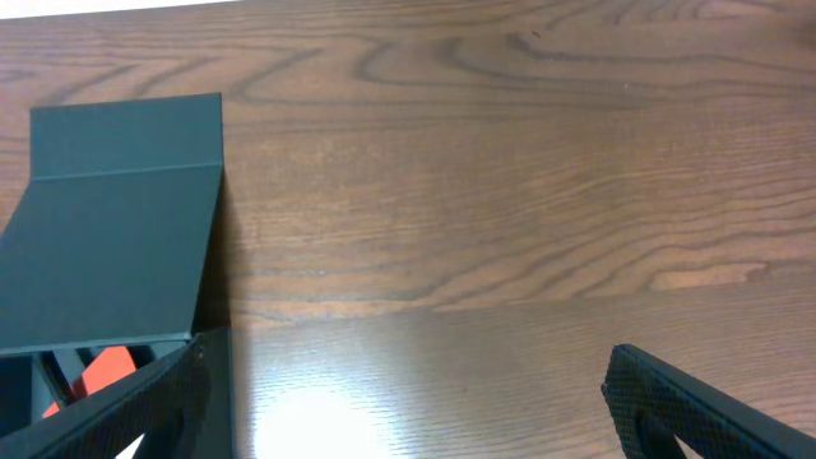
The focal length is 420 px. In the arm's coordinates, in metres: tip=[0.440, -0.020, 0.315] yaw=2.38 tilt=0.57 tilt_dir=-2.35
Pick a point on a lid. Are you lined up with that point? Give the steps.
Lid: at (115, 242)
Going straight down, the gripper lands at: (402, 307)
Gap right in the image ≈ -0.269 m
Gap up in the image ≈ 0.059 m
Image right, in the arm's axes = (cos(yaw), sin(yaw)) = (cos(2.38), sin(2.38)) = (-0.724, 0.690)
Image up, in the arm's axes = (-sin(yaw), cos(yaw)) = (-0.690, -0.724)
Move = gap right · image right + gap up · image up = -0.269 · (-0.724, 0.690) + 0.059 · (-0.690, -0.724) = (0.154, -0.228) m
Goal = tip + move = (0.440, -0.020) + (0.154, -0.228) = (0.594, -0.248) m
Length of the move = √(0.154² + (-0.228)²) = 0.275 m
Lined up (within 0.02 m)? 0.275 ≥ 0.02, so no
